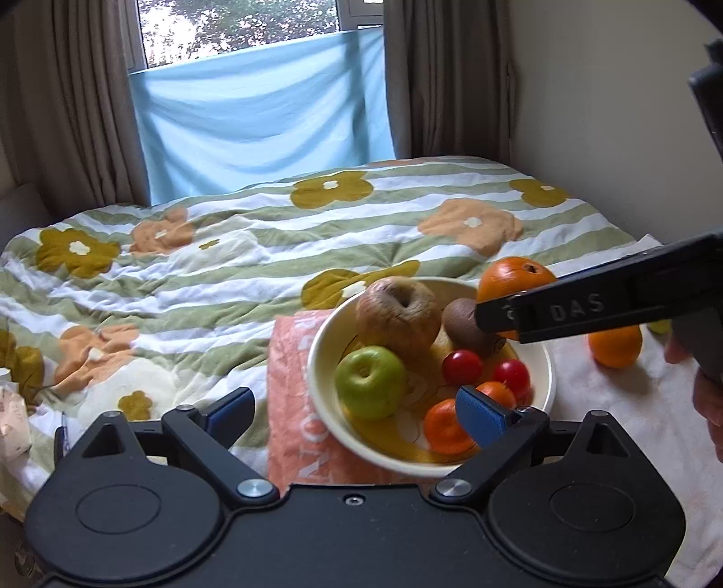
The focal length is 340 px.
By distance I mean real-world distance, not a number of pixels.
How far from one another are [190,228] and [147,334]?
43.2 centimetres

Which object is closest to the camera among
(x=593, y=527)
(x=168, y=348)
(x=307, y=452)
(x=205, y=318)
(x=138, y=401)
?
(x=593, y=527)

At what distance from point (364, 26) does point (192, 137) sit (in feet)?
2.955

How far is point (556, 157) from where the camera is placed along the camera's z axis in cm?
106.8

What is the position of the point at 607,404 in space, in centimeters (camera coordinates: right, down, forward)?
(22.6, 8.0, 23.2)

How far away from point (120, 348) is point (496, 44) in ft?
5.680

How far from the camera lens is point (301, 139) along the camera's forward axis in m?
1.337

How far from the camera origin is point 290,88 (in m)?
1.186

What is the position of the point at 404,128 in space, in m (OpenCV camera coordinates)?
(0.219, -0.814, 1.308)

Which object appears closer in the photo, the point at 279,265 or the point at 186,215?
the point at 279,265

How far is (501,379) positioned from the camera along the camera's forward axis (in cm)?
24.0

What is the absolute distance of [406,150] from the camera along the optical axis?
139.2 cm

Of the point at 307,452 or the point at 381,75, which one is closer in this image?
the point at 307,452

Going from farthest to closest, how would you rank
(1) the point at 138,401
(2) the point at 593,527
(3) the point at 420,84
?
(3) the point at 420,84 → (1) the point at 138,401 → (2) the point at 593,527

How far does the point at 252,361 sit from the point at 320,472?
37.1 centimetres

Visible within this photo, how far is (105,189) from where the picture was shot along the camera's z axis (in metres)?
1.048

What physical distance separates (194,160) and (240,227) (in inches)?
26.54

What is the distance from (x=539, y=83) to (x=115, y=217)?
176.5cm

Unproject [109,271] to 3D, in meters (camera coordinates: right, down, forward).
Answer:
(-0.724, -0.127, 0.796)

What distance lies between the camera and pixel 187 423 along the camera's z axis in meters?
0.088

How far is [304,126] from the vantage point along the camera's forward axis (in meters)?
1.307

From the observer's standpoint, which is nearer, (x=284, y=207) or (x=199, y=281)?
(x=199, y=281)

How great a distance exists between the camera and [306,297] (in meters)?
0.689
